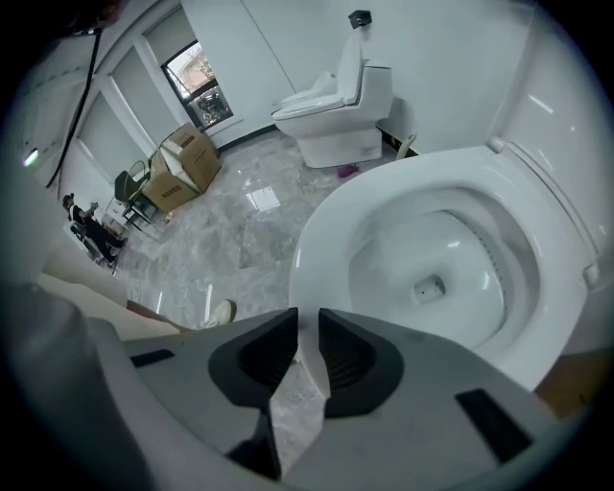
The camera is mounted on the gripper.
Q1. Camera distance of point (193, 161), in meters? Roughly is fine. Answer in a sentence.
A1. Point (193, 161) lies at roughly 1.18m from the camera.

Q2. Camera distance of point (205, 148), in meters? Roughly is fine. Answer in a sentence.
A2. Point (205, 148) lies at roughly 1.33m from the camera.

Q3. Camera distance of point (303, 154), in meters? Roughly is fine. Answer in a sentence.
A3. Point (303, 154) lies at roughly 1.03m from the camera.

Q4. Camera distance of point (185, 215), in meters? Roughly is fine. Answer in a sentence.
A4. Point (185, 215) lies at roughly 1.26m from the camera.

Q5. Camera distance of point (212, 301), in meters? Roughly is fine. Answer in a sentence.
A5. Point (212, 301) lies at roughly 0.68m from the camera.

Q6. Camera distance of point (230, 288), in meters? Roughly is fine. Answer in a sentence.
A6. Point (230, 288) lies at roughly 0.69m from the camera.

